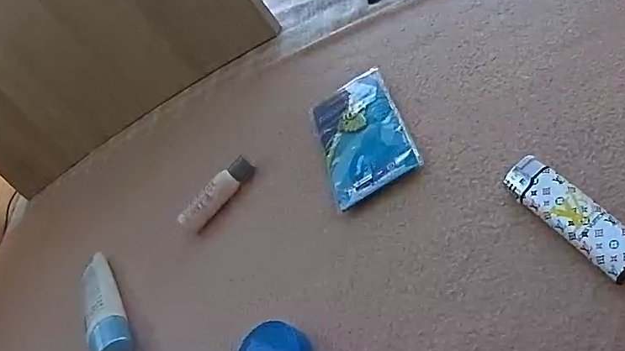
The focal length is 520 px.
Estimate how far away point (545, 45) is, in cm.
29.4
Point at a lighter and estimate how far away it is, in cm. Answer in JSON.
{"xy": [611, 248], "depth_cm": 21.2}
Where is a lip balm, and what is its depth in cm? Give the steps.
Pixel: (223, 187)
Opposite edges: (184, 226), (248, 161)
Size in pixels = sqrt((248 - 184)^2 + (226 - 161)^2) = 91 px
Real size: about 6.9 cm
Depth = focal length * real size / size in pixels = 520 * 6.9 / 91 = 39.4 cm
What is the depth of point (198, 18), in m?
0.458
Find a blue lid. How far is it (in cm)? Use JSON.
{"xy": [274, 350], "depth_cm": 27.9}
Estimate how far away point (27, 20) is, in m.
0.448
